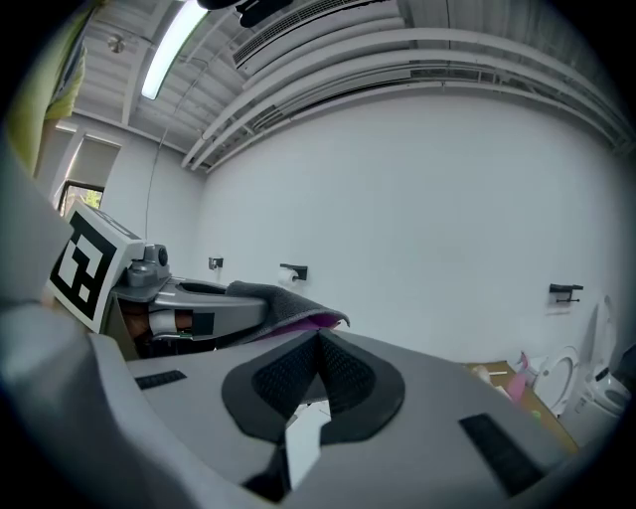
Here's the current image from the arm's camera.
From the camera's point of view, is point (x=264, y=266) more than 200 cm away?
No

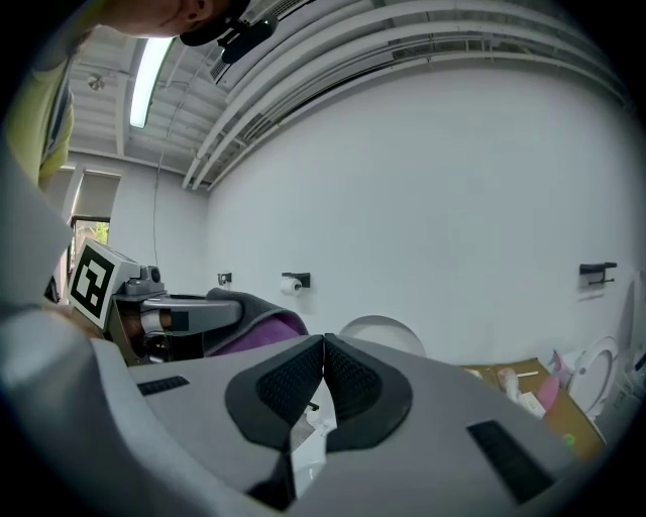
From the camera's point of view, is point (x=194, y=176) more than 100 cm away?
Yes

